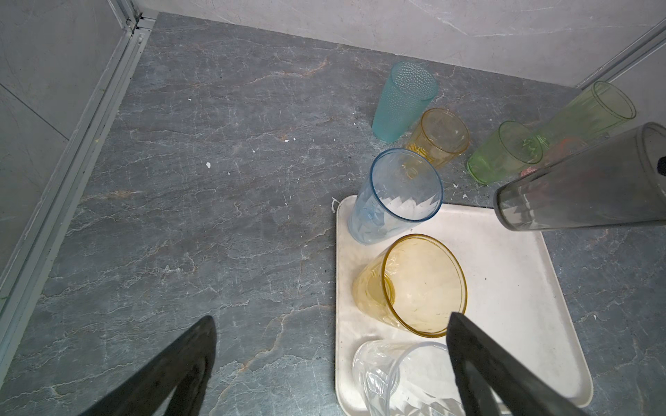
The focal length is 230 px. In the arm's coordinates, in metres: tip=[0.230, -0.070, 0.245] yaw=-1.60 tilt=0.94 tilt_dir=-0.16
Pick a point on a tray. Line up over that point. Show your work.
Tray: pixel (517, 306)
Where the gripper would land: (298, 324)
Error right in the picture ~ 0.345 m
Error up in the picture ~ 0.019 m
Picture right, in the arm's axes = (cos(yaw), sin(yaw)) = (cos(-1.60), sin(-1.60)) = (-0.029, -1.000)
Picture up, in the arm's axes = (-sin(yaw), cos(yaw)) = (1.000, -0.029)
Move = error right * picture right + error up * picture up = 0.345 * (-0.029, -1.000) + 0.019 * (1.000, -0.029) = (0.009, -0.346) m
Goal = tip + move = (0.230, -0.070) + (0.009, -0.346) = (0.239, -0.416) m
Length of the move = sqrt(0.009**2 + (-0.346)**2) = 0.346 m
Already lined up (within 0.02 m)? 0.346 >= 0.02, so no
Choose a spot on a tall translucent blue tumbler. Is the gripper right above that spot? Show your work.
Tall translucent blue tumbler: pixel (406, 110)
Where the gripper would land: (298, 324)
Error right in the picture ~ 0.149 m
Error up in the picture ~ 0.282 m
Picture right, in the arm's axes = (cos(yaw), sin(yaw)) = (cos(-1.60), sin(-1.60)) = (-0.029, -1.000)
Picture up, in the arm's axes = (-sin(yaw), cos(yaw)) = (1.000, -0.029)
Move = error right * picture right + error up * picture up = 0.149 * (-0.029, -1.000) + 0.282 * (1.000, -0.029) = (0.278, -0.157) m
Goal = tip + move = (0.230, -0.070) + (0.278, -0.157) = (0.508, -0.227) m
Length of the move = sqrt(0.278**2 + (-0.157)**2) = 0.319 m
Lined up (within 0.02 m)? 0.319 >= 0.02, so no
